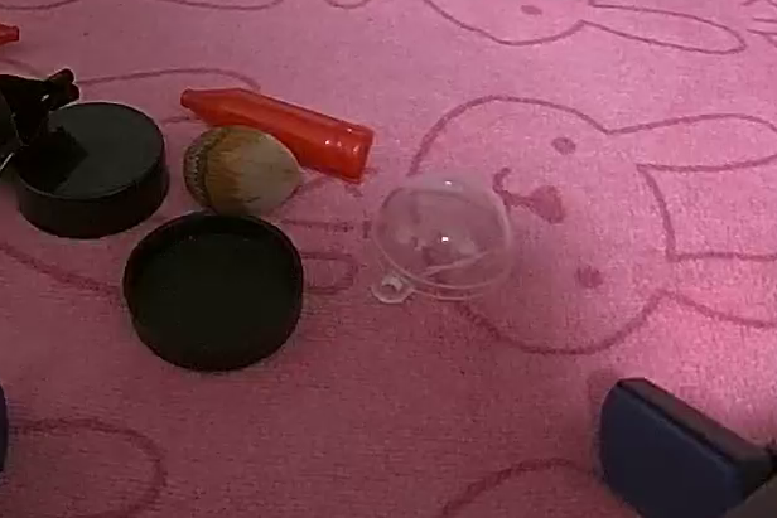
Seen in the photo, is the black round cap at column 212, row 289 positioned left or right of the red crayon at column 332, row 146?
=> left
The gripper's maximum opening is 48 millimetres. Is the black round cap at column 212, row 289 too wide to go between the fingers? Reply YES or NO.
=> NO
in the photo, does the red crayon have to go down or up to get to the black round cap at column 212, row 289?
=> down
